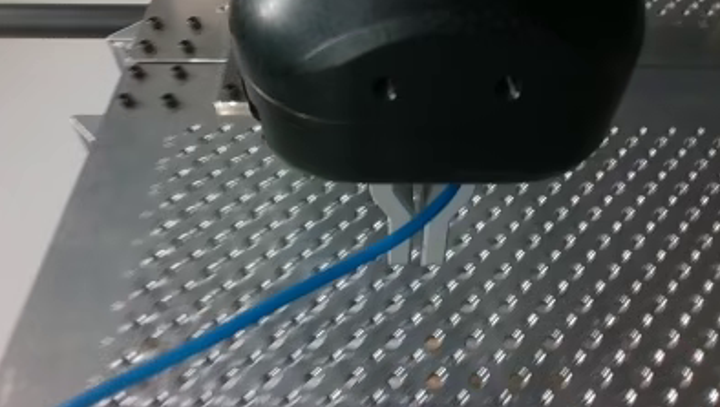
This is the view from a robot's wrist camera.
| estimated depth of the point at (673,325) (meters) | 0.28 |
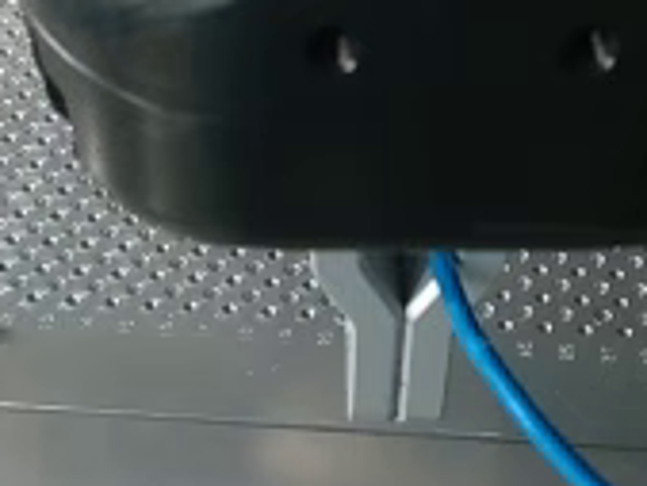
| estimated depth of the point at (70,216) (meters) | 0.63 |
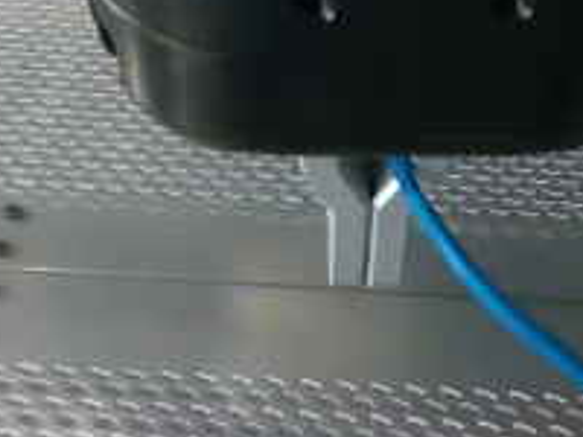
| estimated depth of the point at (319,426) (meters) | 0.49 |
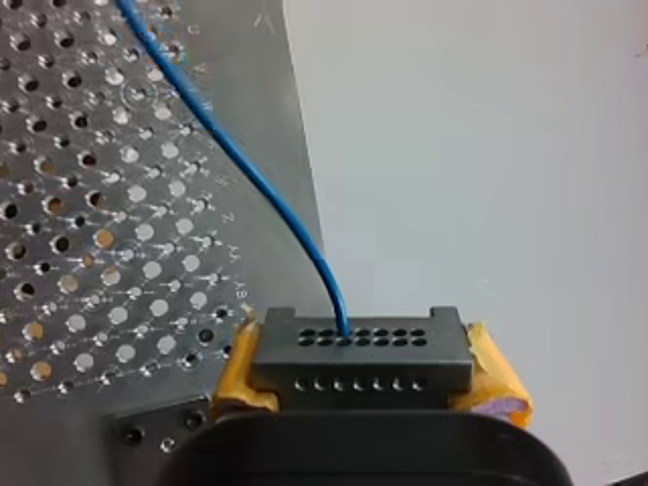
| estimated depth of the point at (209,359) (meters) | 0.32 |
